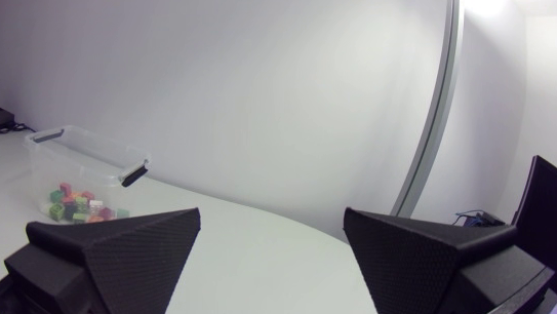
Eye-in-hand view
Could you tell me how far apart pixel 394,211 and pixel 87,95 really are? Measure in inches. Roughly is fine. about 46 inches
distance camera pixel 410,266
Measure in inches. Roughly is fine. about 2 inches
Quick one: depth of pixel 226,264? Measure in inches. Roughly is fine. about 19 inches
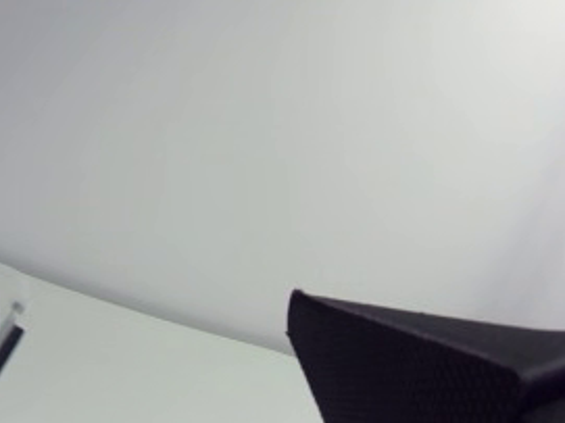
Could you tell me how far apart pixel 349,392 and pixel 328,196 really are? Measure in inches. Roughly is fine. about 23 inches
distance camera pixel 470,115
Measure in inches. Roughly is fine. about 25 inches
Quick one: depth of pixel 124,98? Measure in inches. Roughly is fine. about 22 inches
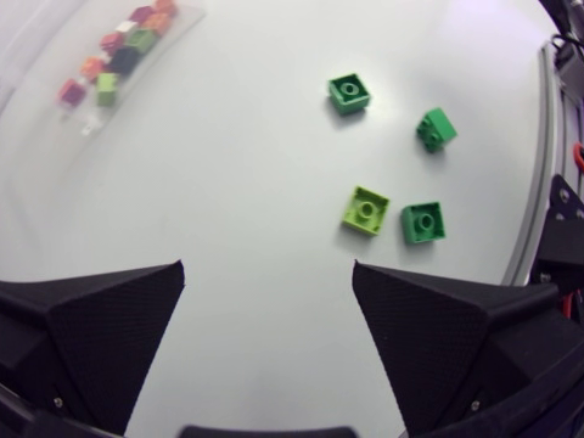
Could you tell me how far apart pixel 361,413 and pixel 459,72 really are? Measure in inches. Roughly is fine. about 15 inches
distance camera pixel 469,267
Measure in inches. Roughly is fine. about 9 inches
Quick one: depth of pixel 175,421? Measure in inches. Roughly is fine. about 8 inches
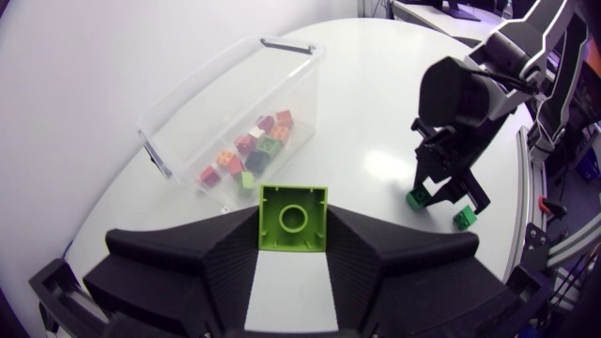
Could you tell me how far apart pixel 300,214 and pixel 459,130 really are? Measure in inches. Roughly is fine. about 8 inches
distance camera pixel 311,77
Measure in inches. Roughly is fine. about 12 inches
Quick one: depth of pixel 459,130? Measure in inches. Roughly is fine. about 7 inches
